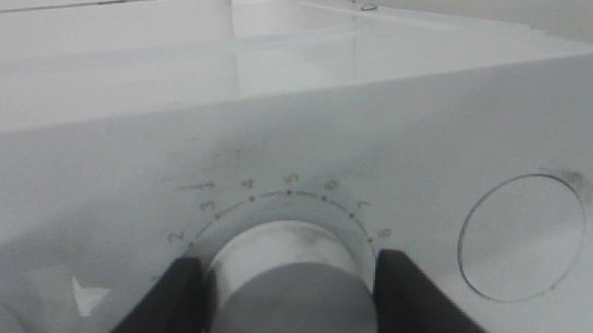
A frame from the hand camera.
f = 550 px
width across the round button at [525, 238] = 3.5cm
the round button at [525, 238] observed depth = 13.9cm
